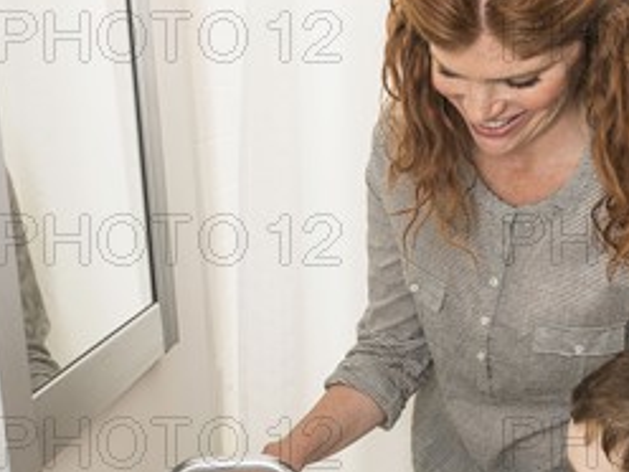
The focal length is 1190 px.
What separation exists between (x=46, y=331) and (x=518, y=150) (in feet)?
1.60

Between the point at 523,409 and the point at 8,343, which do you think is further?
the point at 523,409

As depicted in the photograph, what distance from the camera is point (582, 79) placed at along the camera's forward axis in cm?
108

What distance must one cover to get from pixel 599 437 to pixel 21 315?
1.43 feet

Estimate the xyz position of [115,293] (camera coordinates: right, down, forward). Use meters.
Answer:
(-0.19, 0.05, 1.13)

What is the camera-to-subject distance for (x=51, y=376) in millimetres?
914

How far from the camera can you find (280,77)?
4.85 ft

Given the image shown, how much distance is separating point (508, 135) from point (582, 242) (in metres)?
0.13

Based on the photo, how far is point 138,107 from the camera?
1239 millimetres

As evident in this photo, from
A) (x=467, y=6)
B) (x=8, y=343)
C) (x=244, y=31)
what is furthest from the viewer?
(x=244, y=31)

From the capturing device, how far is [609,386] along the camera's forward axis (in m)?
0.91

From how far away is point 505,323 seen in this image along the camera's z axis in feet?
3.80

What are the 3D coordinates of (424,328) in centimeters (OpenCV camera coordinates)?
(11, 10, 123)

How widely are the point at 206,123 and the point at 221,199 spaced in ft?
0.33

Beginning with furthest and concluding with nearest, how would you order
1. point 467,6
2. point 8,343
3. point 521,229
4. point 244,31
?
point 244,31 → point 521,229 → point 467,6 → point 8,343

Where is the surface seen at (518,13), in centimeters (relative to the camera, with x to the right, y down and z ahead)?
(16, -17, 96)

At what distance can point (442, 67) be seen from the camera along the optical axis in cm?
103

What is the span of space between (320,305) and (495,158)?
1.48ft

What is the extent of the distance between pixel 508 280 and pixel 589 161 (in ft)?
0.44

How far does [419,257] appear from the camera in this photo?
47.3 inches

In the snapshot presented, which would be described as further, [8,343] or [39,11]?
[39,11]

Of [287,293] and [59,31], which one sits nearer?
[59,31]

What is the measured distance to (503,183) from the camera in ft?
3.83
